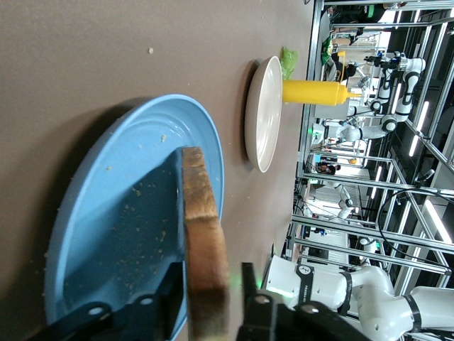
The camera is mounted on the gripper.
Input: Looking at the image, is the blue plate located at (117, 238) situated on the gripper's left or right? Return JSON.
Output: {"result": "left"}
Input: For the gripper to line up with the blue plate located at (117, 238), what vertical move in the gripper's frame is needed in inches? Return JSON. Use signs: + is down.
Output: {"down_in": -0.7}
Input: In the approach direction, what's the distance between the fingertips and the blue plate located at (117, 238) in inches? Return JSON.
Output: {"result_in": 0.6}
